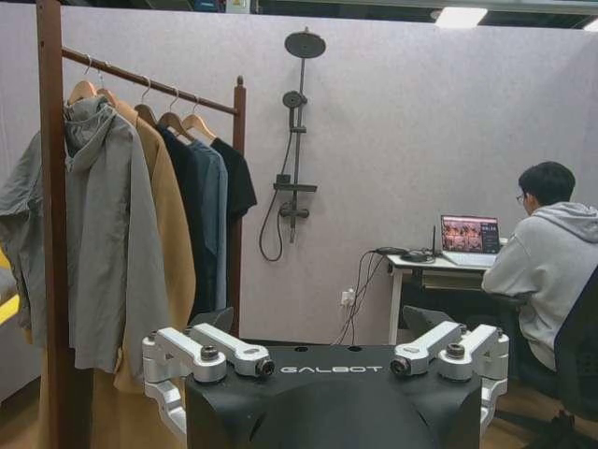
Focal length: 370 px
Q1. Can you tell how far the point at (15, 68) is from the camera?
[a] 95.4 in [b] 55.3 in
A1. [a]

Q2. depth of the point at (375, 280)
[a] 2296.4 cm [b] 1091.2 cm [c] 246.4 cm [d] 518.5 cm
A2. [c]

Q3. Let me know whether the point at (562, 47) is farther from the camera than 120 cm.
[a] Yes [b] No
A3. [a]

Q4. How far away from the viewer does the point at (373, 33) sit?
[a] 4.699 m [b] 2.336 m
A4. [b]

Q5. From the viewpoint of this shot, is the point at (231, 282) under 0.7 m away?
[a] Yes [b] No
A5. [b]

